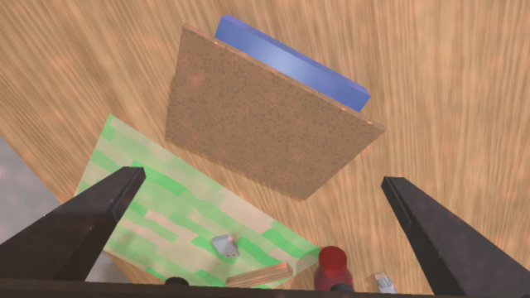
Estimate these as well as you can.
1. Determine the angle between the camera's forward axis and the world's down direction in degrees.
33 deg
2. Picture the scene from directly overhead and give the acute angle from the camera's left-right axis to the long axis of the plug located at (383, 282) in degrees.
58 deg
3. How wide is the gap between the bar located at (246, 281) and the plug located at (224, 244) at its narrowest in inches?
1.5 inches
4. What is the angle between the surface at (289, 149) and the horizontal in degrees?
16 deg
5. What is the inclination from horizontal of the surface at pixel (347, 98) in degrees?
0 deg
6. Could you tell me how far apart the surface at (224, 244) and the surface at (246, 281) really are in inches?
2.9 inches
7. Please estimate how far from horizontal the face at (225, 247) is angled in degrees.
1 deg
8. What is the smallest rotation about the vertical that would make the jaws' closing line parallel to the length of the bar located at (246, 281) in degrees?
34 deg
